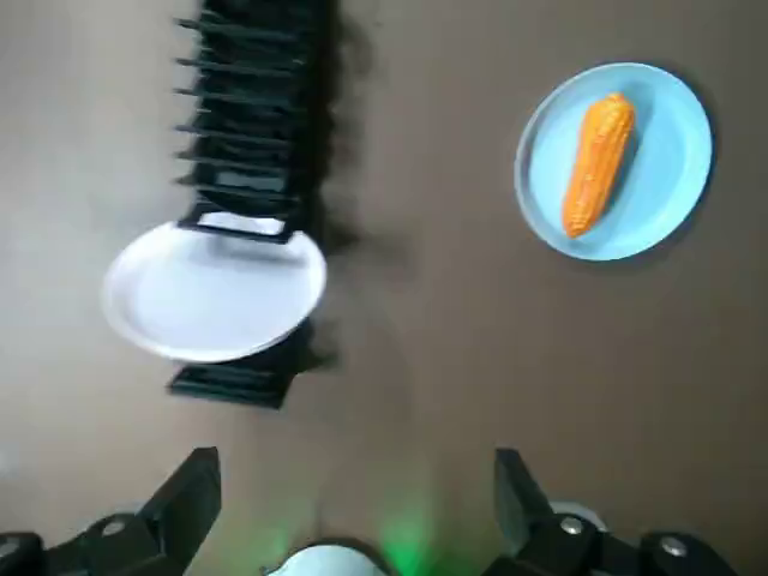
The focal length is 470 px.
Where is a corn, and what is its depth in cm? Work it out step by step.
Position in the image: (597, 162)
Edges: (573, 236), (616, 94)
Span in pixels = sqrt((616 - 573)^2 + (236 - 94)^2) = 148 px
Physical span: about 13.3 cm
Distance from the camera = focal length * physical span / span in pixels = 470 * 13.3 / 148 = 42.2 cm
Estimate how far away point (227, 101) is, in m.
0.414
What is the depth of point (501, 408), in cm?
55.2
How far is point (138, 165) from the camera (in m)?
0.475
